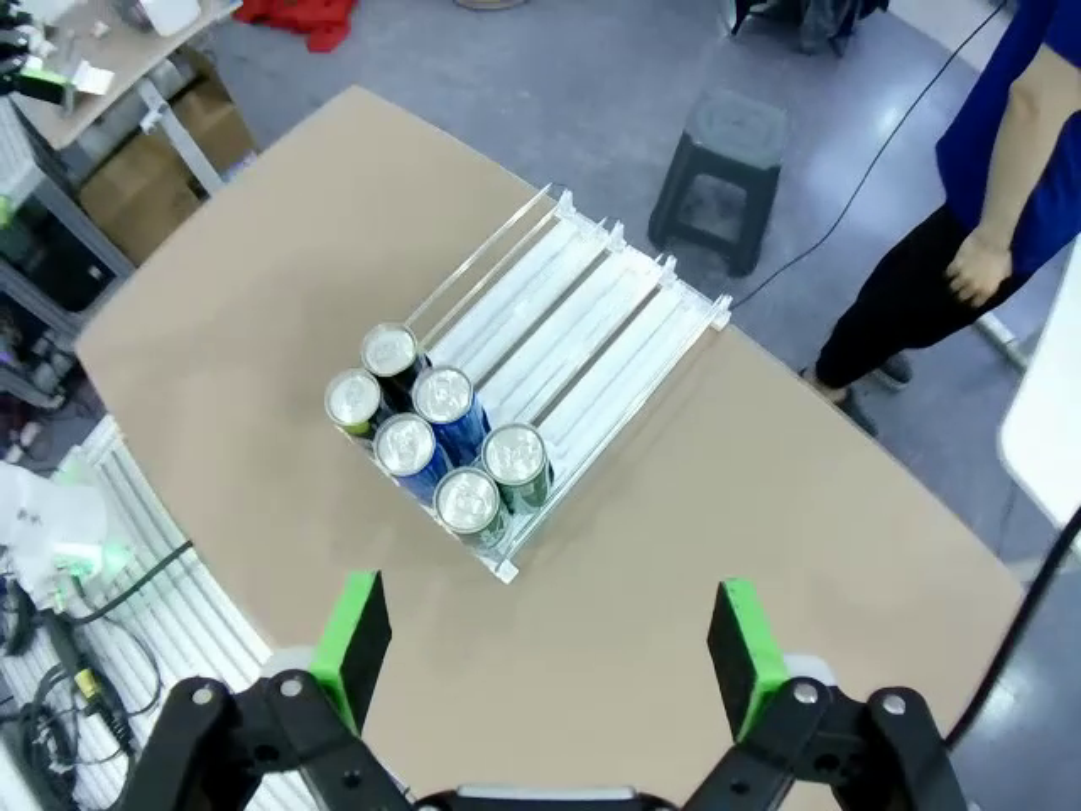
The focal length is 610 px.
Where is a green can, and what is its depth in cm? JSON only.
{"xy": [516, 460], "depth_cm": 48.1}
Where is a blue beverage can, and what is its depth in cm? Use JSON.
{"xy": [445, 397], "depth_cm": 50.0}
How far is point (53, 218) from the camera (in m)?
1.39
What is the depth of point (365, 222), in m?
0.74
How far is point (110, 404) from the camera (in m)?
0.68
